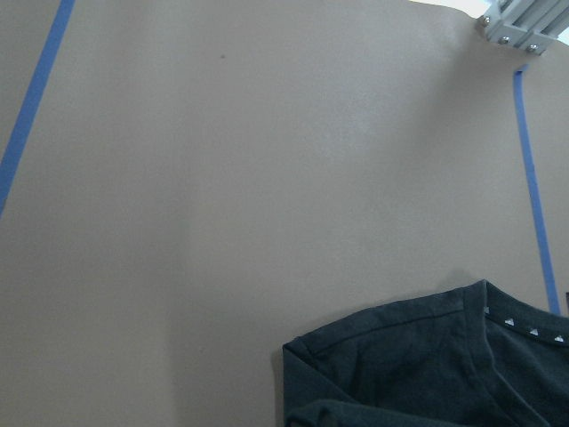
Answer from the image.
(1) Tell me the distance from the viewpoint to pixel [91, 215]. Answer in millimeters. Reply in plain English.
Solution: Measured from the camera, pixel [91, 215] is 261mm away.
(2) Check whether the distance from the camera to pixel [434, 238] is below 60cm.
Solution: Yes
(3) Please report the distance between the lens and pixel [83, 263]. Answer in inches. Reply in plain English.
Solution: Relative to the camera, pixel [83, 263] sits at a depth of 9.8in.
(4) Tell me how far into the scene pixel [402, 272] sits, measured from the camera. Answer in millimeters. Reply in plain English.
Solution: The estimated depth of pixel [402, 272] from the camera is 299mm.
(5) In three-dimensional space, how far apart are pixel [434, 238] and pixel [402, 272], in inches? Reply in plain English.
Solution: The real-world distance between pixel [434, 238] and pixel [402, 272] is approximately 1.6in.
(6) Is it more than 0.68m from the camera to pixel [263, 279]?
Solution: No
